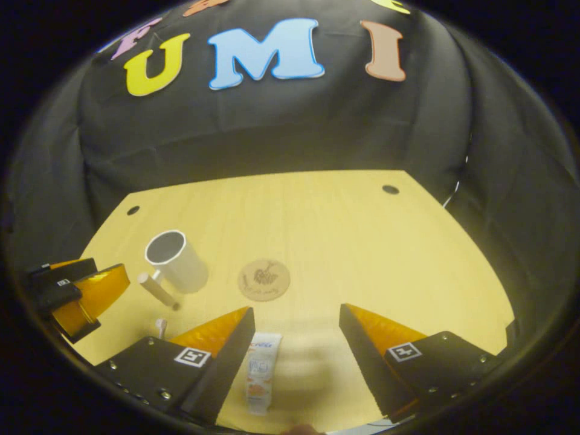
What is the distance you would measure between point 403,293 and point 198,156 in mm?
735

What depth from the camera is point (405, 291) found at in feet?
0.870

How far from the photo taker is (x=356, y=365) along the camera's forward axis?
0.583 feet

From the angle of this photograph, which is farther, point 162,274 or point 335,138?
point 335,138

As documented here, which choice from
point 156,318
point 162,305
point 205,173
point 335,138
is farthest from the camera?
point 205,173

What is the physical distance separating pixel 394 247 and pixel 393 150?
407mm

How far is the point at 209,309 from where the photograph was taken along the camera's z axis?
0.262m

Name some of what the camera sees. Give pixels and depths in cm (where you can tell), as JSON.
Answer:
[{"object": "toothpaste tube", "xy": [260, 371]}, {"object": "tabletop", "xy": [360, 241], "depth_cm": 37.2}, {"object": "cup", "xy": [177, 261], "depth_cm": 23.6}]

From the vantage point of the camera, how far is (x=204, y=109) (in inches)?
19.84

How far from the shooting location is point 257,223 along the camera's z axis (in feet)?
1.467

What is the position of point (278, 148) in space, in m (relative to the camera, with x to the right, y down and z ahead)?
(-0.039, -0.252, 0.595)

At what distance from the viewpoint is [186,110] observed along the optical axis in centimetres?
49.9

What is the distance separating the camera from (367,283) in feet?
0.961

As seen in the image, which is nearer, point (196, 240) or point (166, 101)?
point (196, 240)

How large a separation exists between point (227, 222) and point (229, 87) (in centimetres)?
47.7

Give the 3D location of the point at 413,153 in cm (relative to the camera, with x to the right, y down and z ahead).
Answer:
(41.5, -25.1, 52.9)

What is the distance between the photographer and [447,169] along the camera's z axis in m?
0.519

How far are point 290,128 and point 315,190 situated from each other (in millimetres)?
237
